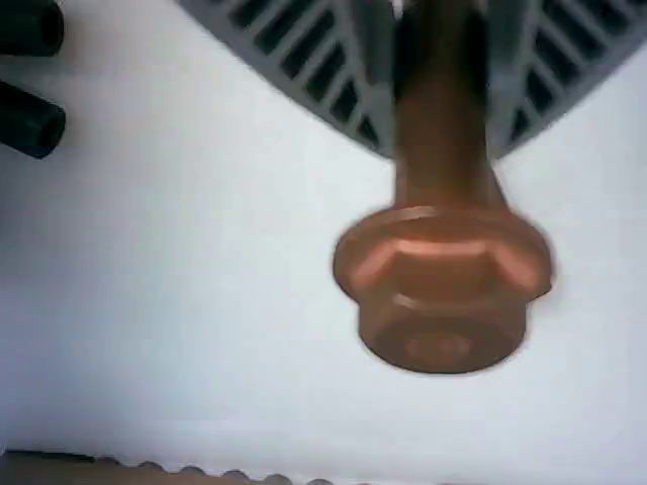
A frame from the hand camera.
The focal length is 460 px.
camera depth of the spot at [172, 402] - 12 inches
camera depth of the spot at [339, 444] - 12 inches
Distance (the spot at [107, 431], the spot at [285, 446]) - 4 inches
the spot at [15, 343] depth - 12 inches
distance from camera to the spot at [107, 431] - 11 inches
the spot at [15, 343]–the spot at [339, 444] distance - 9 inches
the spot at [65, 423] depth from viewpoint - 11 inches
